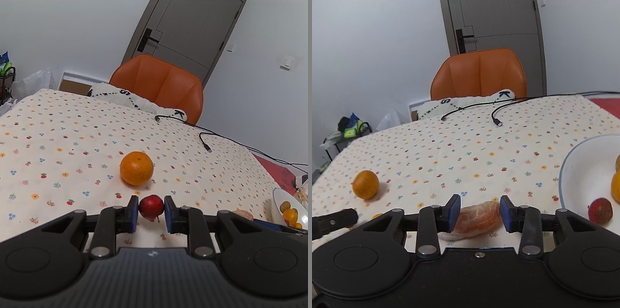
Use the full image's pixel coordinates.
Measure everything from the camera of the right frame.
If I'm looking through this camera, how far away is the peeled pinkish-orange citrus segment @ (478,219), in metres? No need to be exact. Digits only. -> 0.13
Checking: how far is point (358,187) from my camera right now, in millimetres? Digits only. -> 215
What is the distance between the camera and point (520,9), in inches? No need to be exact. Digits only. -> 46
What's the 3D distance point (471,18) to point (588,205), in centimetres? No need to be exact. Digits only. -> 167
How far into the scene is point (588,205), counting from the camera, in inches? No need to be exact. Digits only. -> 5
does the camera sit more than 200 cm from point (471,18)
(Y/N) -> N
